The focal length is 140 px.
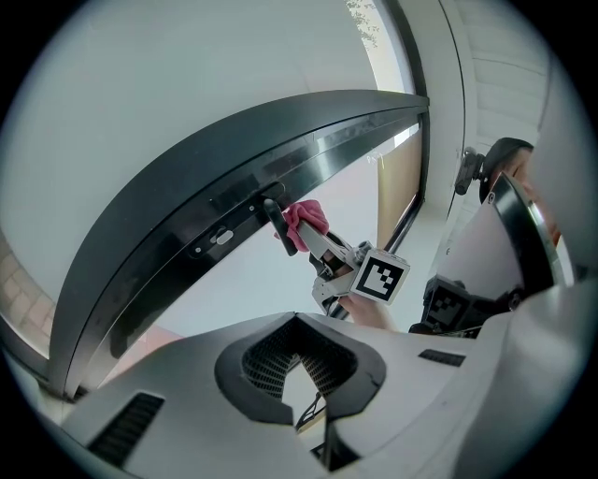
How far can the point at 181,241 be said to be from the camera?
0.19 metres

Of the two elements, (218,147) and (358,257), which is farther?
(358,257)

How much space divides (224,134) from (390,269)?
0.982 feet

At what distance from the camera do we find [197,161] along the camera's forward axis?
0.15 metres

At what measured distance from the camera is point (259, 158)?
0.667 feet

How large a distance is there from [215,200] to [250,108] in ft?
0.49

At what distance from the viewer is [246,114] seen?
159 mm

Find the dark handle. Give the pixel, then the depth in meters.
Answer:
[277,223], 0.255 meters

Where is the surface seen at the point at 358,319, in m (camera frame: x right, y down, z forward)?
(0.110, 0.159, 0.233)

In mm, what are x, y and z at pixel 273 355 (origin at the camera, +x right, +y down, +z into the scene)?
(-16, 72, 68)

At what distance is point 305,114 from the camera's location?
8.08 inches

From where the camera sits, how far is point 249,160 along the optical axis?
0.638ft

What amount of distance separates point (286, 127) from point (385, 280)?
0.935 feet

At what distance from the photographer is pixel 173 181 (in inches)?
5.59

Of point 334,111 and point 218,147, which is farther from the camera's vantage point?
point 334,111

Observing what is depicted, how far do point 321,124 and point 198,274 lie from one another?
383 millimetres

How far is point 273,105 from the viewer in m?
0.17
